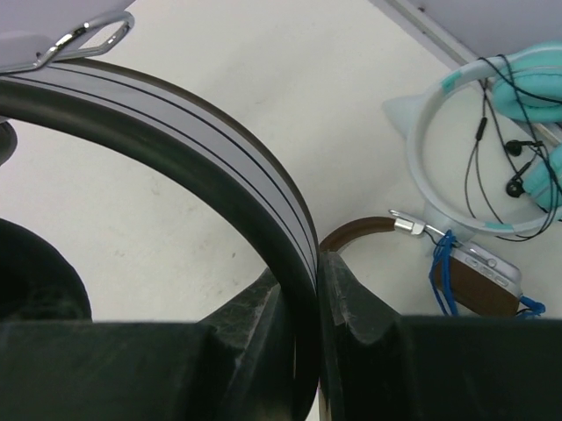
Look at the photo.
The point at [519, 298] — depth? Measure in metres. 0.282 metres
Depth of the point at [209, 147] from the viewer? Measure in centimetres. 9.0 centimetres
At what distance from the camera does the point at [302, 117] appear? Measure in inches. 17.0 inches
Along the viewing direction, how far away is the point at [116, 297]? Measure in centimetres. 43.5 centimetres
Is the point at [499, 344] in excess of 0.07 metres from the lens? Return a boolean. false
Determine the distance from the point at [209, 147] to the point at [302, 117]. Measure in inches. 14.0 inches
